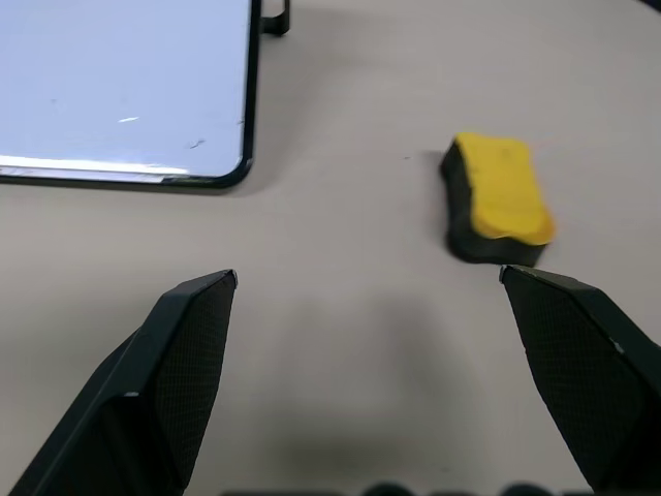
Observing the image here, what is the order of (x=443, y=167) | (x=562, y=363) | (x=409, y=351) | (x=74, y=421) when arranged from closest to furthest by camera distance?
(x=74, y=421) → (x=562, y=363) → (x=409, y=351) → (x=443, y=167)

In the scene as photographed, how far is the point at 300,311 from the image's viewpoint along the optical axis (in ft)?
0.437

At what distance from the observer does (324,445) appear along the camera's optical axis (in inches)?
4.19

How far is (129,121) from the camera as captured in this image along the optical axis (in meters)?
0.166

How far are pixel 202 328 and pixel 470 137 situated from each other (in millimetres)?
153

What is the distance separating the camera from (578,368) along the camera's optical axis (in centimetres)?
7.2

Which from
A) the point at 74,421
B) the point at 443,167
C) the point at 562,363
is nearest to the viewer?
the point at 74,421

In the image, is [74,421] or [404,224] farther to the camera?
[404,224]

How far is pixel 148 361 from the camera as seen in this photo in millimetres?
61

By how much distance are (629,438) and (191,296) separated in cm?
7.6

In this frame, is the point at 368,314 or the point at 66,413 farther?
the point at 368,314

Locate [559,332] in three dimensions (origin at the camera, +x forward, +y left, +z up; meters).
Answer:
(0.078, -0.045, -0.016)

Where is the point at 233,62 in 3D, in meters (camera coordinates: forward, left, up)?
(0.173, 0.039, 0.079)

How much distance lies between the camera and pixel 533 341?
0.290ft

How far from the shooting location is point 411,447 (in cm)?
10.8

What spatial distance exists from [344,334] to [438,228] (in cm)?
7.0

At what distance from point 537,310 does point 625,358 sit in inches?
0.97

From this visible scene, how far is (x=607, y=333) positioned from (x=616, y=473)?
0.87 inches

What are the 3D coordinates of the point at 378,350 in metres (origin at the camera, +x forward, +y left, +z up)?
(0.129, -0.017, -0.033)

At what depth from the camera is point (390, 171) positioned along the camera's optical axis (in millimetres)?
193

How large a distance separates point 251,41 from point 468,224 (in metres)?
0.120

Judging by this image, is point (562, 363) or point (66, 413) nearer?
point (66, 413)

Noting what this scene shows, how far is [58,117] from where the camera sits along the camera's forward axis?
16.6 centimetres
